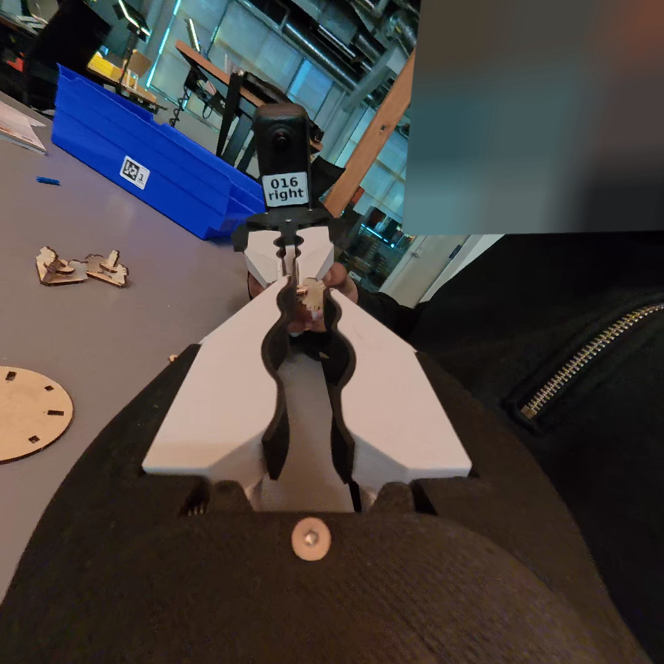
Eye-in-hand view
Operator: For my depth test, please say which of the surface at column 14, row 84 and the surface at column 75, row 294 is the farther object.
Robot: The surface at column 14, row 84
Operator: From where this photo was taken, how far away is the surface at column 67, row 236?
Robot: 27.6 cm
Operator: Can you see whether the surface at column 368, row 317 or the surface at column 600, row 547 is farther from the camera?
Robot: The surface at column 600, row 547
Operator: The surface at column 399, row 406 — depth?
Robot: 7.9 cm
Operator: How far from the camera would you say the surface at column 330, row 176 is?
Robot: 200.6 cm
